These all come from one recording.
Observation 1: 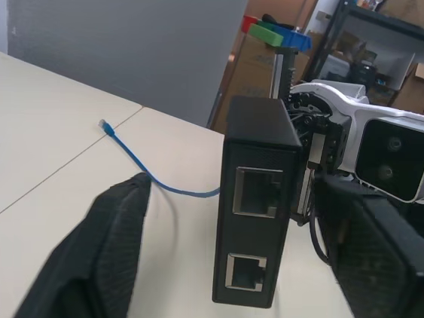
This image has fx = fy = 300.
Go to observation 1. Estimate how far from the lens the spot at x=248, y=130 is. Around 9.7cm.
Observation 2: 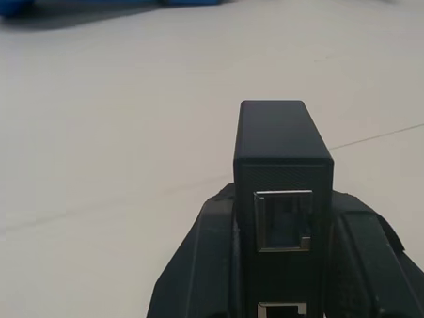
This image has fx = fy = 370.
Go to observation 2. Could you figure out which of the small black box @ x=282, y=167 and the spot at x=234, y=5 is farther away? The spot at x=234, y=5.
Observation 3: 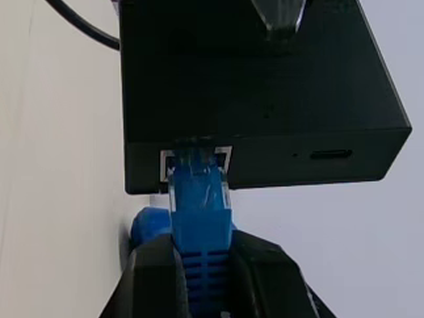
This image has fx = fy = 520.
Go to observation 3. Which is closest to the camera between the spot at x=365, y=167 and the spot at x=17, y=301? The spot at x=365, y=167.
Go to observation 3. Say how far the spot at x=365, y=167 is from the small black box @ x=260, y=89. Around 3.0cm.
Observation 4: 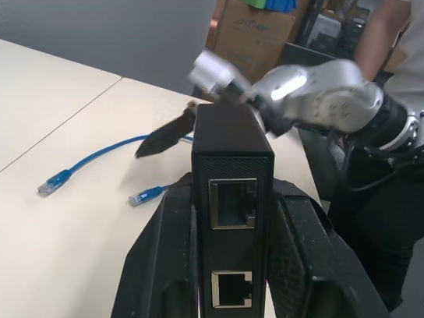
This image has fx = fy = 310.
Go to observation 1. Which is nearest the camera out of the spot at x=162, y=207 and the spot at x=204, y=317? The spot at x=204, y=317.
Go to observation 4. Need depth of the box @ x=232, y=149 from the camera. Around 7.5cm.
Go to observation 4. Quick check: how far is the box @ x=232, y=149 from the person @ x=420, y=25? Around 84.7cm.
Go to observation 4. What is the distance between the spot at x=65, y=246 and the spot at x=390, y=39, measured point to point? Around 92.8cm.
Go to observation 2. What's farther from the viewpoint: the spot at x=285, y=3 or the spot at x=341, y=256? The spot at x=285, y=3.
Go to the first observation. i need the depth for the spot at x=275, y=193 Around 9.3cm.
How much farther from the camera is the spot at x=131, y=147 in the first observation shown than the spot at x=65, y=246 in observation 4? 18.6cm.
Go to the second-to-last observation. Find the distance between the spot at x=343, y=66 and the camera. Around 11.4cm.
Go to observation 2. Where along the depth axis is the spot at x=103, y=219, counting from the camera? Around 18.7cm.
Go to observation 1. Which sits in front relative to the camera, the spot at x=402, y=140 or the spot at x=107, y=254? The spot at x=107, y=254.
